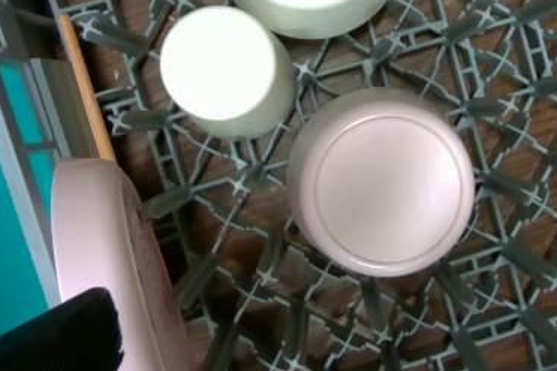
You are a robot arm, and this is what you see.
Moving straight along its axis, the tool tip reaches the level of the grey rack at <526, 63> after 26.7 cm.
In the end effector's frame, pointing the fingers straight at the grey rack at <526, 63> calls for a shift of 12.6 cm to the right and 2.4 cm down.
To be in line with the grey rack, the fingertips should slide 12.6 cm to the right.
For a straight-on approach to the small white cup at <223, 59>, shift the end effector 6.2 cm to the left and 0.7 cm up.
